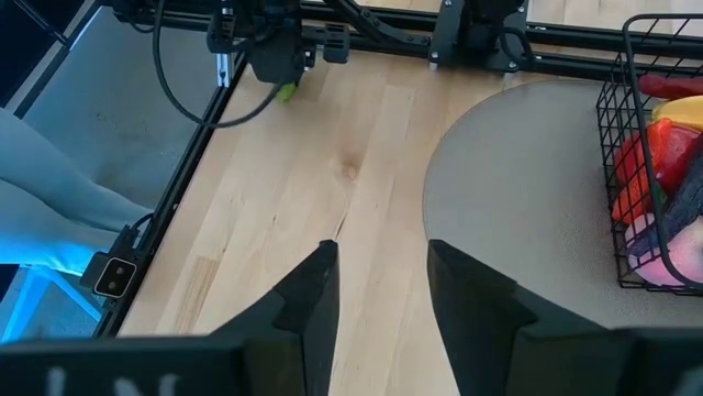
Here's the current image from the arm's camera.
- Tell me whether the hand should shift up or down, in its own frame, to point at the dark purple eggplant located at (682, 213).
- down
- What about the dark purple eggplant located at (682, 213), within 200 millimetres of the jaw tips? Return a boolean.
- false
